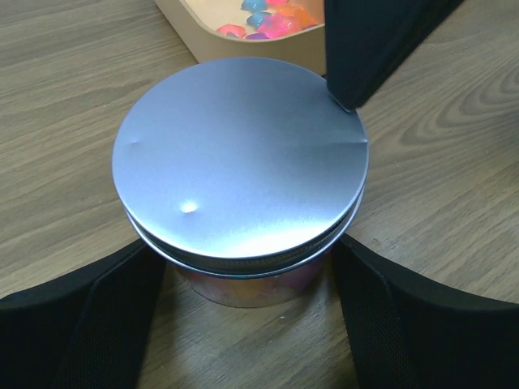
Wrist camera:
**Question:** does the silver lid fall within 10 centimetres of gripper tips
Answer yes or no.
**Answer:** Yes

